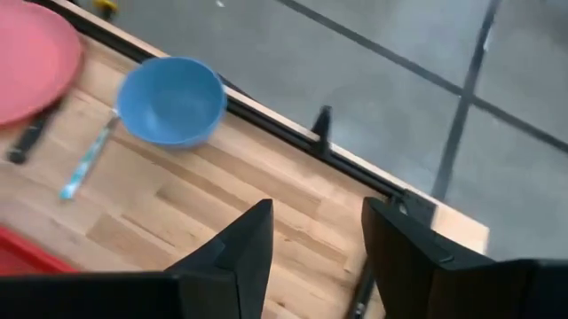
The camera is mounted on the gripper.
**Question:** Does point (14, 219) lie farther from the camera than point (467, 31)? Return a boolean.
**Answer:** false

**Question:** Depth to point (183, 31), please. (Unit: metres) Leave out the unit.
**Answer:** 1.612

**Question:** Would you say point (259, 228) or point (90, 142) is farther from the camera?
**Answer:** point (90, 142)

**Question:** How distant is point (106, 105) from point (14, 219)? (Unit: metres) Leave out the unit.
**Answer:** 0.201

